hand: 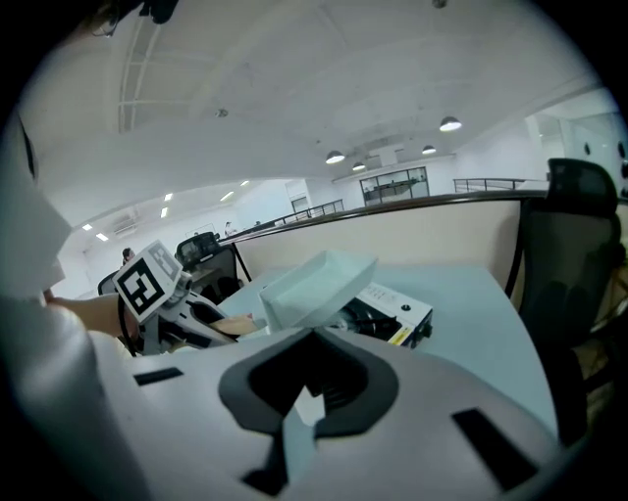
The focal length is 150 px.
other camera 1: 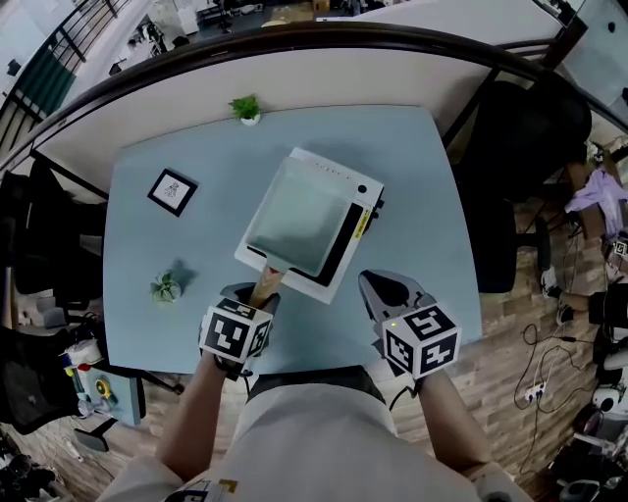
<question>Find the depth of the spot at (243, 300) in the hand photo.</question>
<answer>27.8 inches.</answer>
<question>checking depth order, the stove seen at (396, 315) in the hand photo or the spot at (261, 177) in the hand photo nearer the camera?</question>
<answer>The stove seen at (396, 315) in the hand photo.</answer>
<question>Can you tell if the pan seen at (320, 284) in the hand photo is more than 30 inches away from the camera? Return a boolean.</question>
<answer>False</answer>
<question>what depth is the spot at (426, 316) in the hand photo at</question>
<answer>10.1 inches.</answer>
